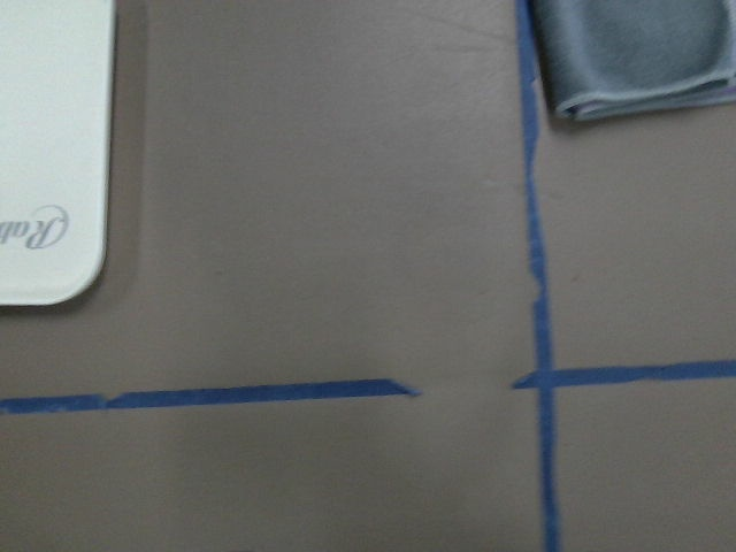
camera to point column 596, row 507 distance pls
Give it in cm. Round it.
31 centimeters
In this image, is point column 13, row 56 over 20 centimeters away from the camera?
Yes
Tell me how far into the scene point column 405, row 79 sits, measured from the camera. Give it in cm. Round it.
33 centimeters
is point column 211, row 404 closer than 20 centimeters to the camera
No
